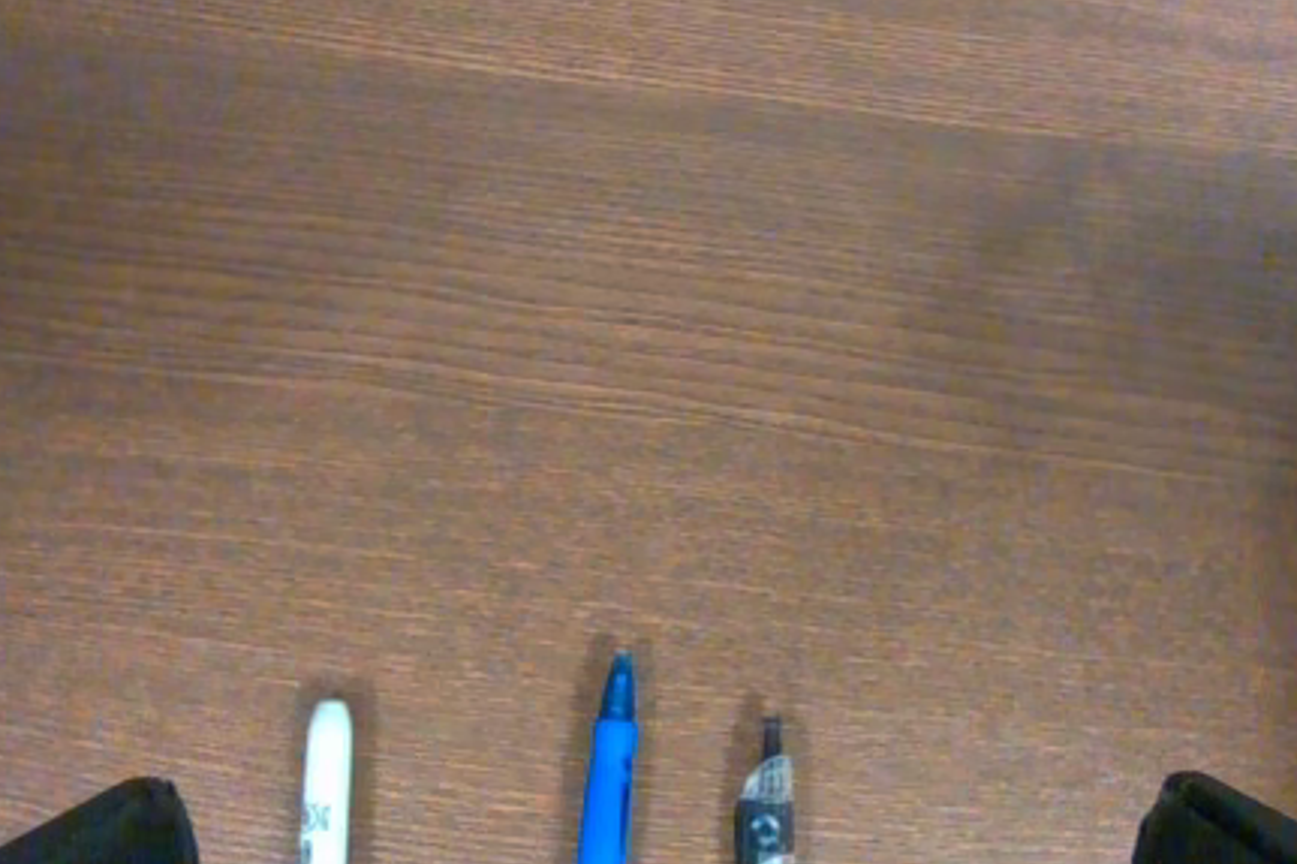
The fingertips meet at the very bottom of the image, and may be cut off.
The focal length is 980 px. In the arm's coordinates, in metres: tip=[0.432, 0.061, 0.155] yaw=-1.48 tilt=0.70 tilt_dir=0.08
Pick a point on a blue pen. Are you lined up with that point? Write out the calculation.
Blue pen: at (615, 733)
Going straight down, the gripper lands at: (666, 769)
Error right in the image ~ -0.013 m
Error up in the image ~ 0.008 m
Image right, in the arm's axes = (cos(yaw), sin(yaw)) = (cos(-1.48), sin(-1.48)) = (0.091, -0.996)
Image up, in the arm's axes = (-sin(yaw), cos(yaw)) = (0.996, 0.091)
Move = error right * image right + error up * image up = -0.013 * (0.091, -0.996) + 0.008 * (0.996, 0.091) = (0.007, 0.014) m
Goal = tip + move = (0.432, 0.061) + (0.007, 0.014) = (0.439, 0.075) m
Length of the move = sqrt(0.007**2 + 0.014**2) = 0.016 m
Lined up (within 0.02 m)? 0.016 < 0.02, so yes
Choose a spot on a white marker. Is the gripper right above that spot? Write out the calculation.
White marker: at (329, 739)
Going straight down, the gripper lands at: (666, 769)
Error right in the image ~ -0.085 m
Error up in the image ~ 0.006 m
Image right, in the arm's axes = (cos(yaw), sin(yaw)) = (cos(-1.48), sin(-1.48)) = (0.091, -0.996)
Image up, in the arm's axes = (-sin(yaw), cos(yaw)) = (0.996, 0.091)
Move = error right * image right + error up * image up = -0.085 * (0.091, -0.996) + 0.006 * (0.996, 0.091) = (-0.002, 0.085) m
Goal = tip + move = (0.432, 0.061) + (-0.002, 0.085) = (0.430, 0.146) m
Length of the move = sqrt((-0.002)**2 + 0.085**2) = 0.085 m
Lined up (within 0.02 m)? 0.085 >= 0.02, so no
